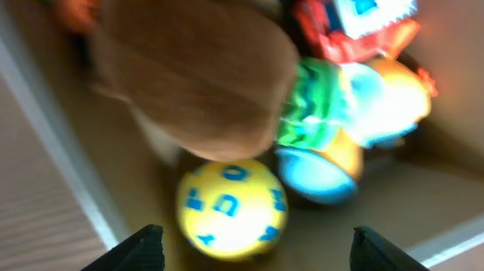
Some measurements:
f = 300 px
| the yellow letter ball located at (230, 201) L/R of the jaws | left |
| remaining stroke from fingertips to the yellow letter ball located at (230, 201) (m) | 0.06 |
